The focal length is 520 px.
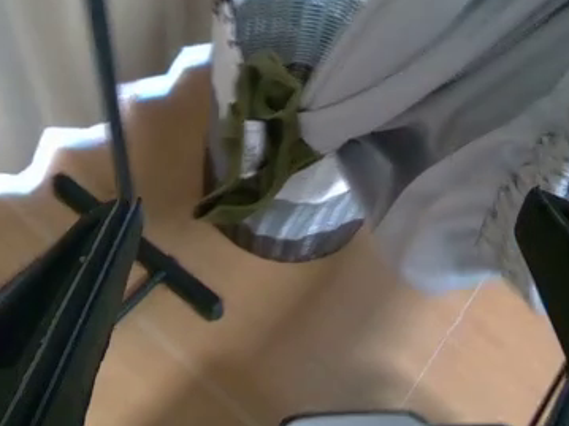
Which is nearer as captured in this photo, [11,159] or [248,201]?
[248,201]

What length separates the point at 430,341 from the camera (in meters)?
0.951

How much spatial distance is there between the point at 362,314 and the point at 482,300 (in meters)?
0.261

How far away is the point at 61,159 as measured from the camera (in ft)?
3.207

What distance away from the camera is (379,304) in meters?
0.969

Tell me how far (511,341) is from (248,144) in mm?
746

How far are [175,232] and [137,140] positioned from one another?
23.0cm

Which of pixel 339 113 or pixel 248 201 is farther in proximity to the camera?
pixel 248 201

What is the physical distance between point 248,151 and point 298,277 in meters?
0.492

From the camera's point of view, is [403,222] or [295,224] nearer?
[403,222]

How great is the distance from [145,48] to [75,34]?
20.3 centimetres

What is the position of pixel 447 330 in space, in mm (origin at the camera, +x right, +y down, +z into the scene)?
(312, 224, 971)

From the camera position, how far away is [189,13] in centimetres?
109.4

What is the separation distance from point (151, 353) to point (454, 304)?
1.903 ft

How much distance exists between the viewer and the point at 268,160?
1.752ft

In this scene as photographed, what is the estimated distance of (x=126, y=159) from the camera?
0.736 meters

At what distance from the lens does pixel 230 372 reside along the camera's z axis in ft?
2.776

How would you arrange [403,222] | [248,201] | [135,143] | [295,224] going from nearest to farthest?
[403,222] < [248,201] < [295,224] < [135,143]

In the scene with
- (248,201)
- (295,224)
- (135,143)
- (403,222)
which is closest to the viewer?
(403,222)

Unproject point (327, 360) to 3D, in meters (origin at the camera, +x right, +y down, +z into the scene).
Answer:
(0.075, 0.258, 0.892)

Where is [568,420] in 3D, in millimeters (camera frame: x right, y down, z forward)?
(220, 161, 387)

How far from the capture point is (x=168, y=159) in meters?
1.050

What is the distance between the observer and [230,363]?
2.803ft
